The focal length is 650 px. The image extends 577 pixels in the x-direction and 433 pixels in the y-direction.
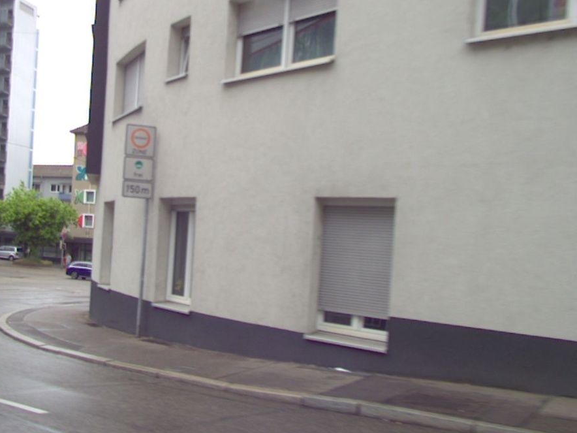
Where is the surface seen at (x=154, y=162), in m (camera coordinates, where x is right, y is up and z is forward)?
(-2.59, 1.03, 12.41)

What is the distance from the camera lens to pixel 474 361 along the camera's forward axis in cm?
835

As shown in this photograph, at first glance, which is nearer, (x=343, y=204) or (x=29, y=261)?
(x=343, y=204)

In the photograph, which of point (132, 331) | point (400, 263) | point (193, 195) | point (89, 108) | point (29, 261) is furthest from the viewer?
point (29, 261)

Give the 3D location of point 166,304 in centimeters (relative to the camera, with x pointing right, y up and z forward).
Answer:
(-234, -164, 1234)

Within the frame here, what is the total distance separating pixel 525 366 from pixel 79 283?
37117 millimetres

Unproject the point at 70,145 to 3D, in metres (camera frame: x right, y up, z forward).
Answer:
(-25.51, 8.24, 73.84)

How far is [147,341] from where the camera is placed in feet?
37.6

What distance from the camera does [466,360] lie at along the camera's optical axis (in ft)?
27.7

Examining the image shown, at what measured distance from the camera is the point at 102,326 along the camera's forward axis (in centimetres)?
1384

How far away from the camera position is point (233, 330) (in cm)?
1052

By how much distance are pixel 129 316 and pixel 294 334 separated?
4.77m

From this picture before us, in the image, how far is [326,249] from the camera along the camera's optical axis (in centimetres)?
986

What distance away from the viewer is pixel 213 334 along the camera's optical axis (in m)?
10.9

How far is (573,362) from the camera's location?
789 centimetres

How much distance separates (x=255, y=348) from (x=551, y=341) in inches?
164

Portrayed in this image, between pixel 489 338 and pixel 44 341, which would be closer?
pixel 489 338

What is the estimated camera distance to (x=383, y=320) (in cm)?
982

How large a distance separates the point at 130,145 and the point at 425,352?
6.62m

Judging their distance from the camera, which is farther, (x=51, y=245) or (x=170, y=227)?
(x=51, y=245)

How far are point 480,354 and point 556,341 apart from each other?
856 mm

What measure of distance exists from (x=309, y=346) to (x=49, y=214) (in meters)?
61.9

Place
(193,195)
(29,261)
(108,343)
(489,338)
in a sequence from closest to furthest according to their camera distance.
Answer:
(489,338), (108,343), (193,195), (29,261)
